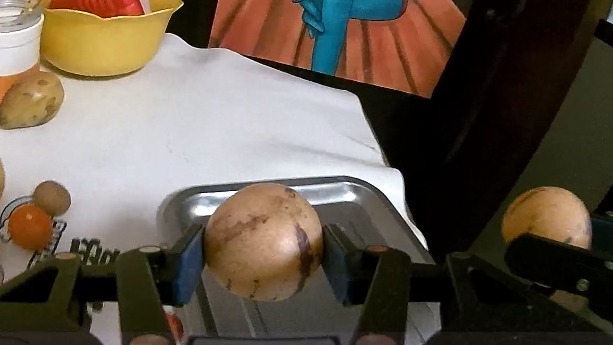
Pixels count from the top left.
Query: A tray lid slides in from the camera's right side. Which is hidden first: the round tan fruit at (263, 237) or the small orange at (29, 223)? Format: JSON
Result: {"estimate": "the round tan fruit"}
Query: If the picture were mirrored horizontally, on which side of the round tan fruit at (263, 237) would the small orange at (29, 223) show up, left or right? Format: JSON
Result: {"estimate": "right"}
